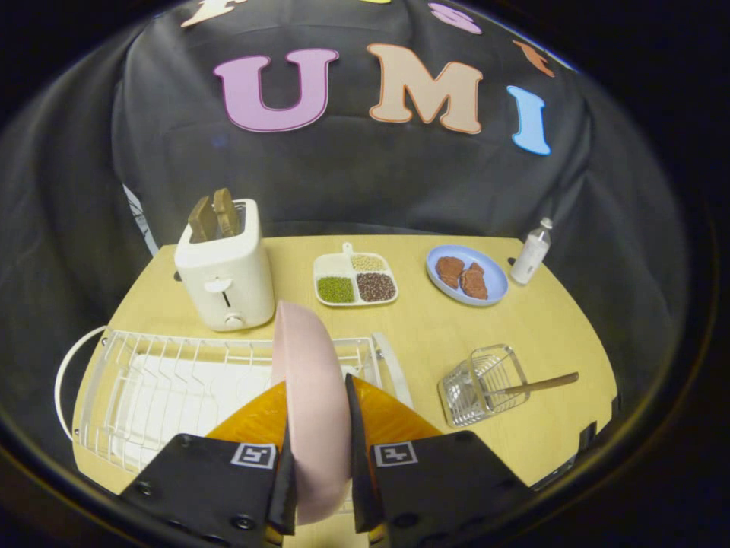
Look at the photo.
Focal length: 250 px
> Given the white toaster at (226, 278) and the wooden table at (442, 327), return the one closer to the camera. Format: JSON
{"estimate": "white toaster"}
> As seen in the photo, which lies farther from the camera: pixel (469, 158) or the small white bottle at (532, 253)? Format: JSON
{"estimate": "pixel (469, 158)"}
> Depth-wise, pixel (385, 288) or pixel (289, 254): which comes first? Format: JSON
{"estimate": "pixel (385, 288)"}
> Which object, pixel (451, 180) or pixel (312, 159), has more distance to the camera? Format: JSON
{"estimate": "pixel (451, 180)"}
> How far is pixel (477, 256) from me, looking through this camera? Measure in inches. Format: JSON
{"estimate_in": 24.2}
